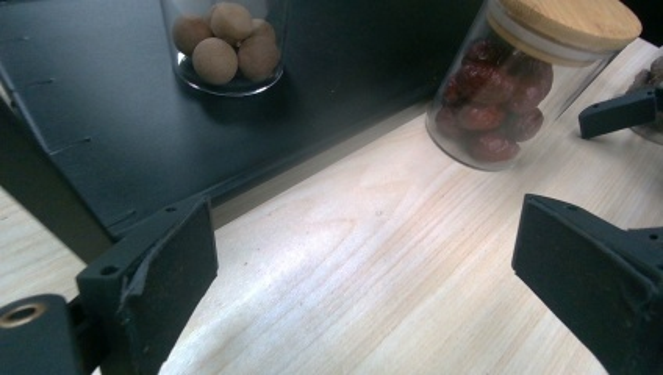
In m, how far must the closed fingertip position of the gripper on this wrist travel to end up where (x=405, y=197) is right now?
0.072

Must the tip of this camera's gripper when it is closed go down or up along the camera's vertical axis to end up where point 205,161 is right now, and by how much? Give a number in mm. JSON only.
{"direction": "up", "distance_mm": 20}

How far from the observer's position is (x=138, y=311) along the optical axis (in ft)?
0.202

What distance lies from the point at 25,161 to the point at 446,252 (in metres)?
0.156

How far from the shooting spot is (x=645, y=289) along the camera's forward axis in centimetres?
5.9

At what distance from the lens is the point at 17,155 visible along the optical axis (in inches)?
2.80

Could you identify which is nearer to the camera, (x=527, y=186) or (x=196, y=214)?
(x=196, y=214)

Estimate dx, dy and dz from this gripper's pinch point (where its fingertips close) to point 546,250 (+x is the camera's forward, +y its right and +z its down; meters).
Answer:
(-0.030, 0.043, 0.008)

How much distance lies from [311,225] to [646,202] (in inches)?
8.44

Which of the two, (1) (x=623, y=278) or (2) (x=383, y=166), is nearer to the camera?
(1) (x=623, y=278)

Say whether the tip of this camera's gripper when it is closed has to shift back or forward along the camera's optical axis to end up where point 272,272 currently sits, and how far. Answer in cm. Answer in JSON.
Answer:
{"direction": "forward", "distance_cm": 2.9}

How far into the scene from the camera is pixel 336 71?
219 mm

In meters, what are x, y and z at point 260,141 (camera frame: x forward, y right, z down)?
(0.172, -0.036, -0.024)

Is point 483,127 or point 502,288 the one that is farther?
point 483,127

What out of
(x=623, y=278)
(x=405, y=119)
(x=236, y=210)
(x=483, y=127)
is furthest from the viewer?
(x=405, y=119)

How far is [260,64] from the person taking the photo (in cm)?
17.8

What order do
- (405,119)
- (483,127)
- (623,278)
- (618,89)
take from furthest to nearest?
(618,89)
(405,119)
(483,127)
(623,278)

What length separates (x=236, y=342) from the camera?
125 mm

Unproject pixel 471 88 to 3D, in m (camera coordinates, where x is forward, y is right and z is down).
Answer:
(0.178, 0.073, -0.052)

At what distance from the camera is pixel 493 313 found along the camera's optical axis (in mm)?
150

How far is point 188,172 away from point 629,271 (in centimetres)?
15.1

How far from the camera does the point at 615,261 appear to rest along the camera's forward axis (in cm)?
6.5

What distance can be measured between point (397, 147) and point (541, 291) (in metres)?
0.126

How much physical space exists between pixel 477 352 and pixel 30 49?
26.3cm

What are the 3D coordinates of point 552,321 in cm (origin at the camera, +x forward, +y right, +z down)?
(15.3, 10.0, 6.0)

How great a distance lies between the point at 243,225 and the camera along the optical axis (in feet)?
0.502

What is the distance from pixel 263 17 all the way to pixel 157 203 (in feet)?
0.319
